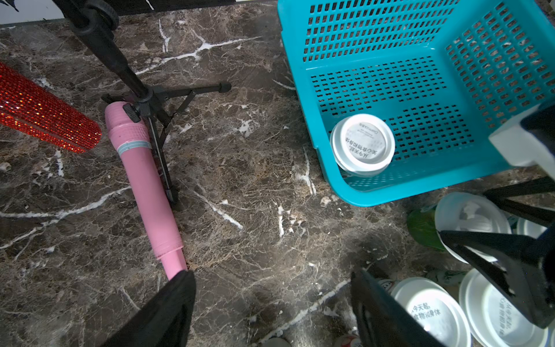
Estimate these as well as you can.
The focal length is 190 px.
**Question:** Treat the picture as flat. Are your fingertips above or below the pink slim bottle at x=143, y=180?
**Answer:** In the picture, the fingertips are below the pink slim bottle at x=143, y=180.

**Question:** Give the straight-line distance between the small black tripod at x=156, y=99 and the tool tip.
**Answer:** The gap is 23.0 centimetres.

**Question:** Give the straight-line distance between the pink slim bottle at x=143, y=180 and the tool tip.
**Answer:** The gap is 22.0 centimetres.

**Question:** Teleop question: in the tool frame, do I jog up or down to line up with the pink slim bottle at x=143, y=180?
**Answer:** Shift down.

